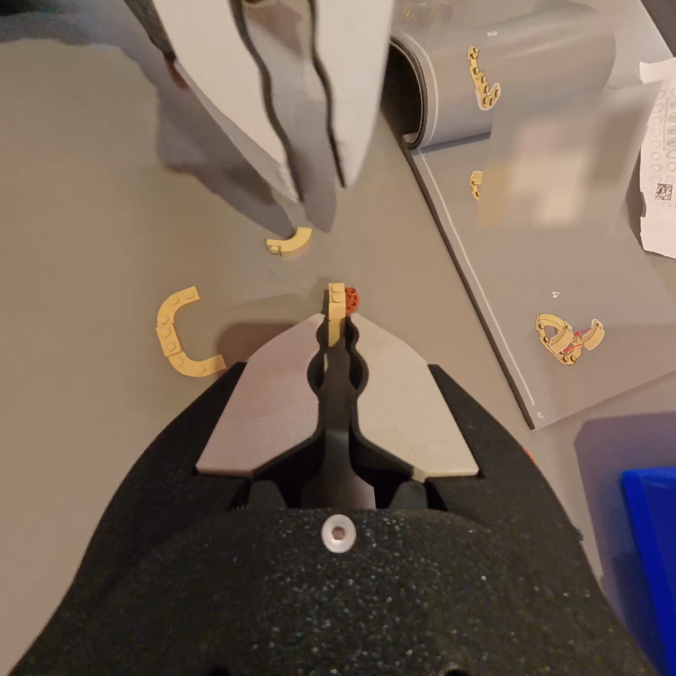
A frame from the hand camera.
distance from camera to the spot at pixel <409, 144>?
About 7.1 in
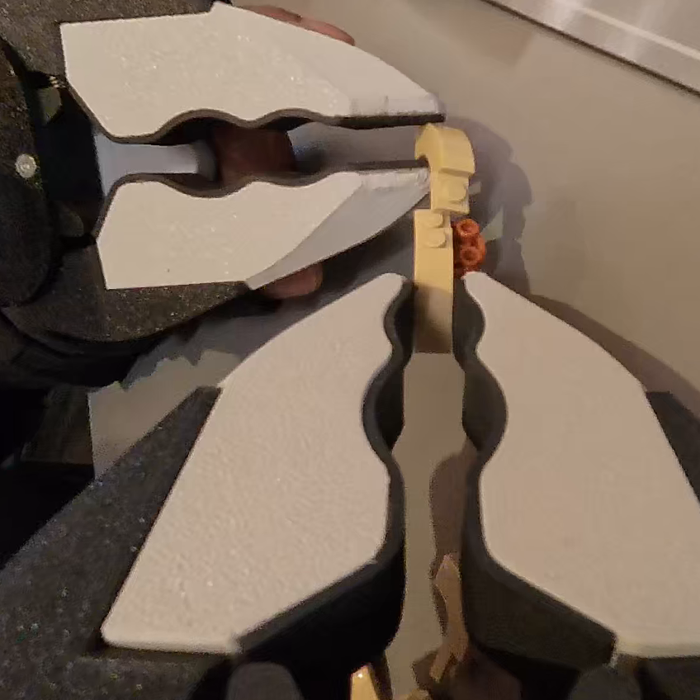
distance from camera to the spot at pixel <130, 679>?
About 2.5 in
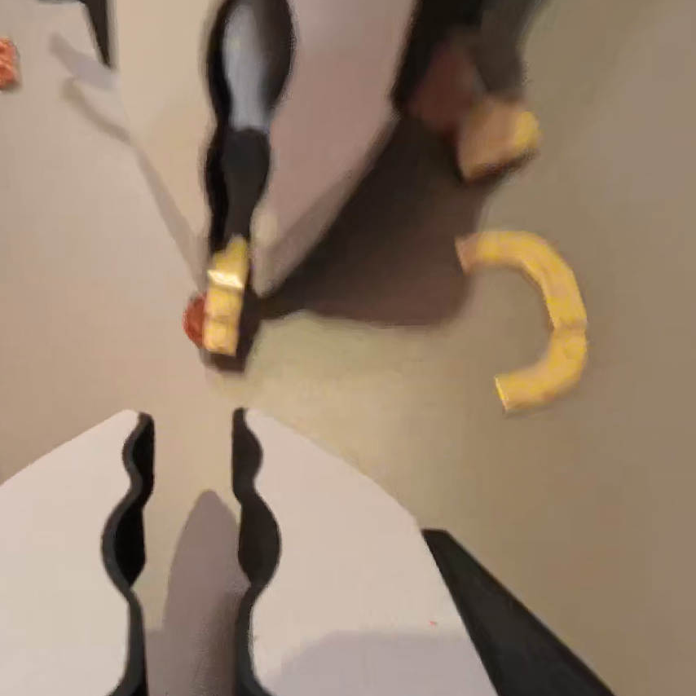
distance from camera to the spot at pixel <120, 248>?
About 8.1 in
